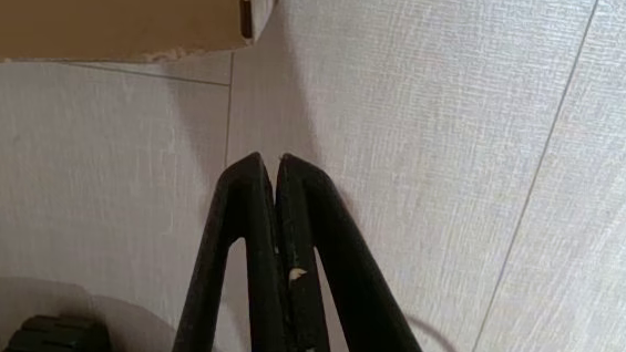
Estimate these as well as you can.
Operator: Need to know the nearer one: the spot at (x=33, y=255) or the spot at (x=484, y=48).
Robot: The spot at (x=484, y=48).
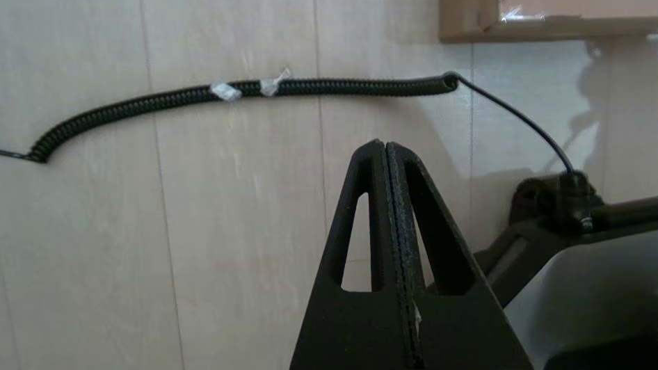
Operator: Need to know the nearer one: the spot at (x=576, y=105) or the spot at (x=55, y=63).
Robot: The spot at (x=55, y=63).
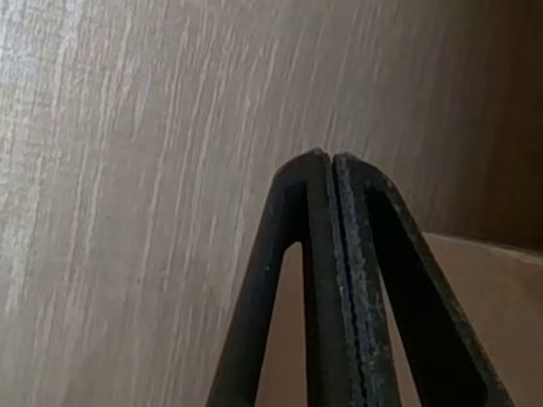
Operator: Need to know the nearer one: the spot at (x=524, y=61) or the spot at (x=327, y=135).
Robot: The spot at (x=327, y=135).
